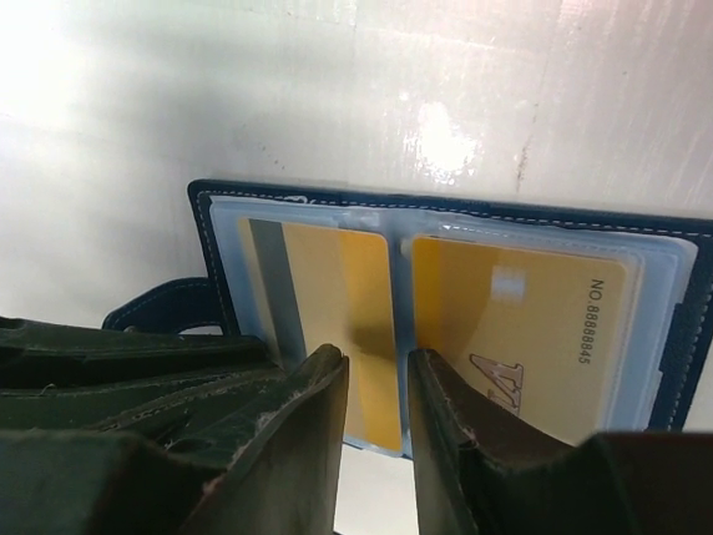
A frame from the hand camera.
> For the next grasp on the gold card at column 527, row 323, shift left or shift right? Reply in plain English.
Pretty sure it's right.
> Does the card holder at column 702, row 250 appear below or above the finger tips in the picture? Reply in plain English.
In the picture, the card holder at column 702, row 250 is above the finger tips.
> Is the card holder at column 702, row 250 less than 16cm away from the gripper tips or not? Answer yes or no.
yes
